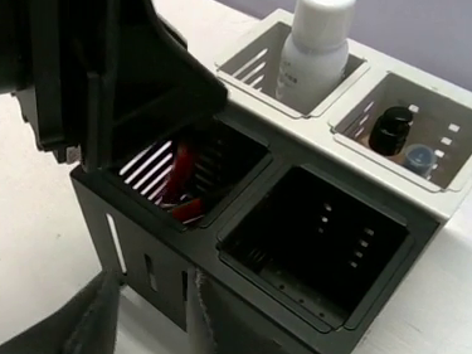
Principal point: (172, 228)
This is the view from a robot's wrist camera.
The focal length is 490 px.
Locate the white-capped bottle in 3D relative to the camera. Output x, y, z in metres, where the axes are x right, y forward, z up.
=> (0.092, 0.313, 0.115)
